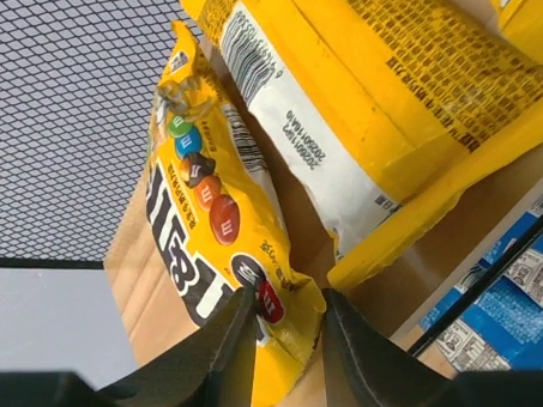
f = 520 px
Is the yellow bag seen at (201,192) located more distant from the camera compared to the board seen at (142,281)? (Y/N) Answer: N
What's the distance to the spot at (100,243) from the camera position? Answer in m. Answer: 0.288 meters
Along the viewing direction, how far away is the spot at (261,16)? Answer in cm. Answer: 14.1 centimeters
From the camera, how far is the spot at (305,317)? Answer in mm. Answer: 133 millimeters
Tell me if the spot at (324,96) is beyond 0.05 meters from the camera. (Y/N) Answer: Y
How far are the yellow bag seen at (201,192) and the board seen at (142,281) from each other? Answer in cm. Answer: 11.5 centimeters
